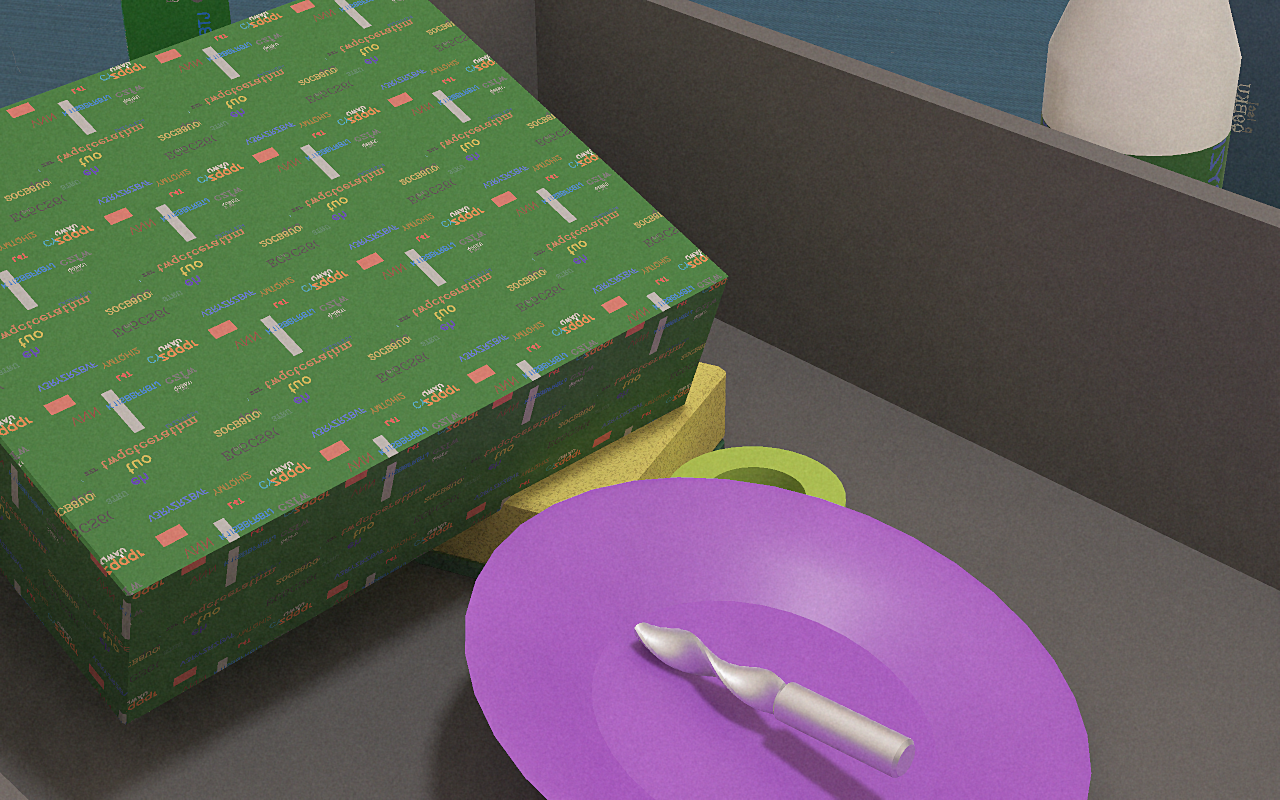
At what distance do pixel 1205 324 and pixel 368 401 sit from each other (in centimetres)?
25.1

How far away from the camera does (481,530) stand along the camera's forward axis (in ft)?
2.075

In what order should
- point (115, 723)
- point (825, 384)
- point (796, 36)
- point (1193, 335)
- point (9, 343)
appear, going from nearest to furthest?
point (9, 343), point (115, 723), point (1193, 335), point (825, 384), point (796, 36)

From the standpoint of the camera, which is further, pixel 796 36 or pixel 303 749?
pixel 796 36

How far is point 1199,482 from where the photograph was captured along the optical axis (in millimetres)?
645

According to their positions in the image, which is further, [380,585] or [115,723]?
[380,585]

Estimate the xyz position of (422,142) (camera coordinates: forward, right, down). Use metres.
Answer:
(0.636, -0.067, -0.079)

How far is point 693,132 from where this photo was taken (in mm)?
759

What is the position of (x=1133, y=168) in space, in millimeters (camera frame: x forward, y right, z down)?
(625, 149, -70)

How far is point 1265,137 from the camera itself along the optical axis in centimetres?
73.4

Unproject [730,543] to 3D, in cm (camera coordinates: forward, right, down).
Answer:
(60.9, 2.7, 4.2)

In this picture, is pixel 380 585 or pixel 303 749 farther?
pixel 380 585

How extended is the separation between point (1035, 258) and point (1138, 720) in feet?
0.513

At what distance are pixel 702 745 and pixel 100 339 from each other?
19.5 centimetres

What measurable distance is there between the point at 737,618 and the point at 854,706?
4.3 centimetres

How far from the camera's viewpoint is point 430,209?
617mm

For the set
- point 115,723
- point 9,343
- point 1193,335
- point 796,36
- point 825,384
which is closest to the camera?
point 9,343

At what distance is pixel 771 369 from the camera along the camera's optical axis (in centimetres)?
75.5

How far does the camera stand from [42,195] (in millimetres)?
588

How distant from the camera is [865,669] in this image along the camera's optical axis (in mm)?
588

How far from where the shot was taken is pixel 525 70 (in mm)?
810

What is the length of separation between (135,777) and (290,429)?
0.350ft

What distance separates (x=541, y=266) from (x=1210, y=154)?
216 millimetres
